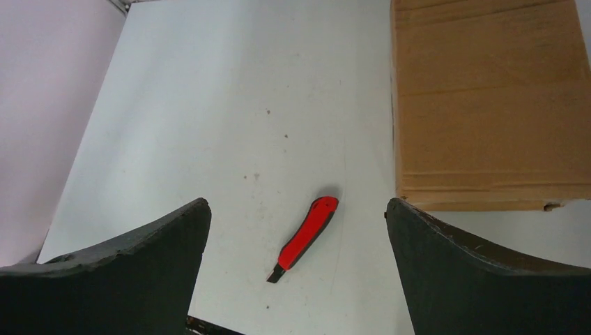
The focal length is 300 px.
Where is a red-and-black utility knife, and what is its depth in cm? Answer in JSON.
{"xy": [323, 207], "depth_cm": 48.9}
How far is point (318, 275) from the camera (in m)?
0.486
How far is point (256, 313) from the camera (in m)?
0.500
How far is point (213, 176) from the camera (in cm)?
59.4
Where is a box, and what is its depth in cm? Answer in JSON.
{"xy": [491, 88], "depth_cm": 35.0}
